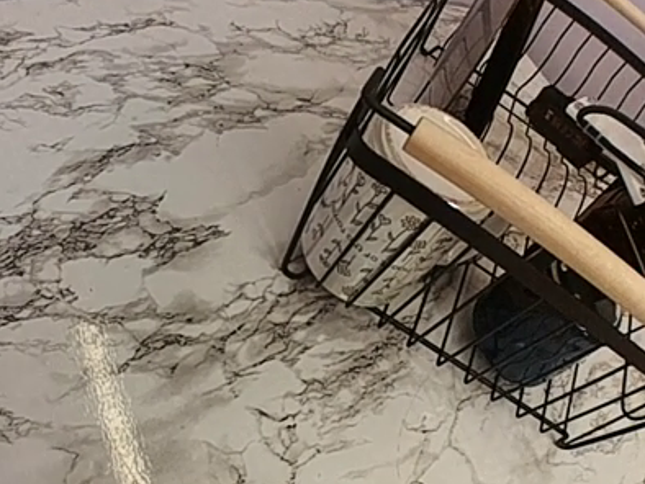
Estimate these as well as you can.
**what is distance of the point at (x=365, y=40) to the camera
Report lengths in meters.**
0.615 m

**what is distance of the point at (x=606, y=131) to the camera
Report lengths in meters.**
0.303 m

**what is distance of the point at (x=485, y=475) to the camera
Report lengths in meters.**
0.377 m

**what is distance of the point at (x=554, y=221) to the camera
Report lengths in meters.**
0.236 m

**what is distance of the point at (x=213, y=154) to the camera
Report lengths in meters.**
0.441 m

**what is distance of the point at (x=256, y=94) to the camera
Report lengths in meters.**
0.497 m

